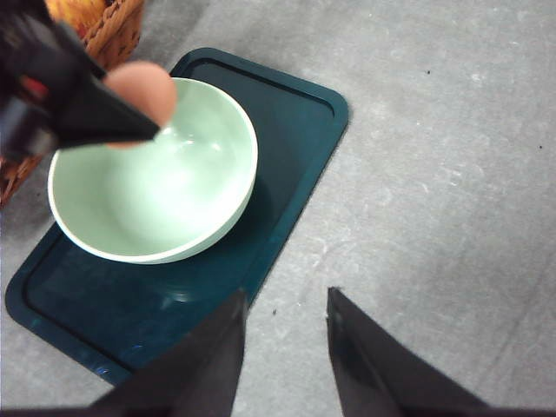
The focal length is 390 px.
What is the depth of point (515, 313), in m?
0.26
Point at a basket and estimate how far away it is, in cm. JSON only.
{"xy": [110, 41], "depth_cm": 32.6}
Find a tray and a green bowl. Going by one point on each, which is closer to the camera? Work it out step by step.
Tray: pixel (113, 314), depth ≈ 27.2 cm
Green bowl: pixel (159, 200), depth ≈ 30.0 cm
Compare the depths: 27.2 < 30.0
Closer: tray
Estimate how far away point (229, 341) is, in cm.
9.6
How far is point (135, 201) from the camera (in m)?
0.30
